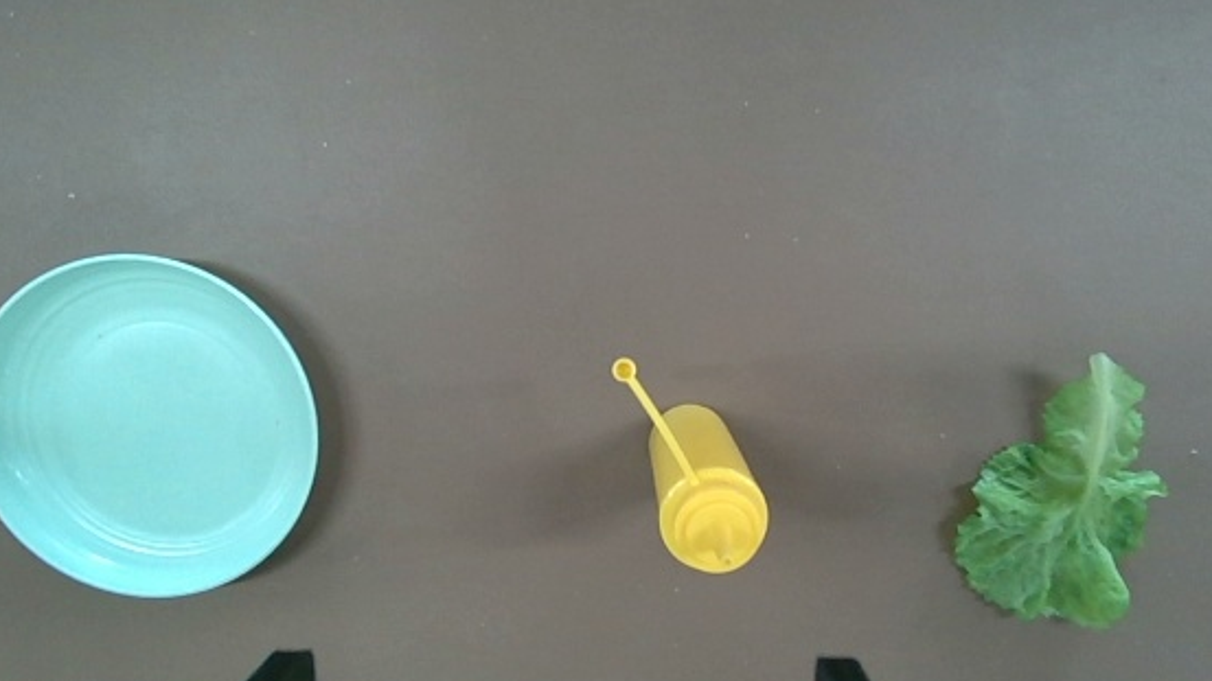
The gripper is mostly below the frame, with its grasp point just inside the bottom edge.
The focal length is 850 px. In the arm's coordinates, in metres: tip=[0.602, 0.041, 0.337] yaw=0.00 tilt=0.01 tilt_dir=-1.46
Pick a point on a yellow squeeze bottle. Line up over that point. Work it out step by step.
Yellow squeeze bottle: pixel (715, 515)
Spot straight below the gripper: (605, 397)
Gap right in the picture ~ 0.048 m
Gap up in the picture ~ -0.028 m
Picture right, in the arm's axes = (cos(yaw), sin(yaw)) = (cos(0.00), sin(0.00)) = (1.000, 0.000)
Picture up, in the arm's axes = (-sin(yaw), cos(yaw)) = (0.000, 1.000)
Move = gap right * picture right + gap up * picture up = 0.048 * (1.000, 0.000) + (-0.028) * (0.000, 1.000) = (0.048, -0.028) m
Target = tip + move = (0.602, 0.041) + (0.048, -0.028) = (0.650, 0.013) m
Length of the move = sqrt(0.048**2 + (-0.028)**2) = 0.056 m
Lined up already (within 0.02 m)? 0.056 >= 0.02, so no
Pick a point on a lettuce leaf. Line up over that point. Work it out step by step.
Lettuce leaf: pixel (1059, 515)
Spot straight below the gripper: (605, 397)
Gap right in the picture ~ 0.265 m
Gap up in the picture ~ -0.072 m
Picture right, in the arm's axes = (cos(yaw), sin(yaw)) = (cos(0.00), sin(0.00)) = (1.000, 0.000)
Picture up, in the arm's axes = (-sin(yaw), cos(yaw)) = (0.000, 1.000)
Move = gap right * picture right + gap up * picture up = 0.265 * (1.000, 0.000) + (-0.072) * (0.000, 1.000) = (0.265, -0.072) m
Target = tip + move = (0.602, 0.041) + (0.265, -0.072) = (0.867, -0.031) m
Length of the move = sqrt(0.265**2 + (-0.072)**2) = 0.275 m
Lined up already (within 0.02 m)? 0.275 >= 0.02, so no
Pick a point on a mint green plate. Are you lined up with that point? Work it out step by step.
Mint green plate: pixel (139, 419)
Spot straight below the gripper: (605, 397)
Gap right in the picture ~ -0.274 m
Gap up in the picture ~ -0.009 m
Picture right, in the arm's axes = (cos(yaw), sin(yaw)) = (cos(0.00), sin(0.00)) = (1.000, 0.000)
Picture up, in the arm's axes = (-sin(yaw), cos(yaw)) = (0.000, 1.000)
Move = gap right * picture right + gap up * picture up = -0.274 * (1.000, 0.000) + (-0.009) * (0.000, 1.000) = (-0.274, -0.009) m
Target = tip + move = (0.602, 0.041) + (-0.274, -0.009) = (0.328, 0.032) m
Length of the move = sqrt((-0.274)**2 + (-0.009)**2) = 0.274 m
Lined up (within 0.02 m)? 0.274 >= 0.02, so no
